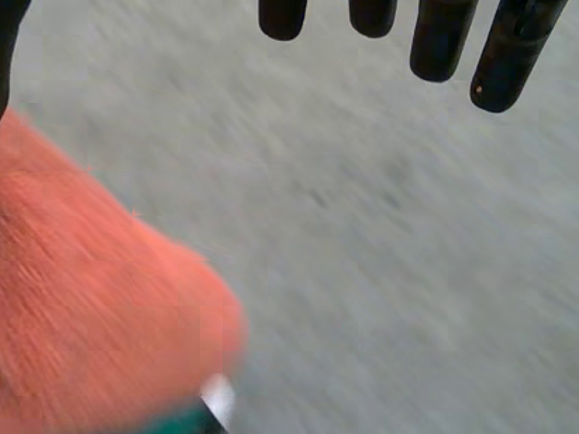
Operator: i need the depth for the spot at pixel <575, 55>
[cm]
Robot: About 58.0cm from the camera.
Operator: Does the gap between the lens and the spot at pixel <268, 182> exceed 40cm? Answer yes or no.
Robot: yes
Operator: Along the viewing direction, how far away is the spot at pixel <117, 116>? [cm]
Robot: Looks like 58.4cm.
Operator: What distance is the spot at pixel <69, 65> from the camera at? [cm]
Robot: Close to 58.2cm.
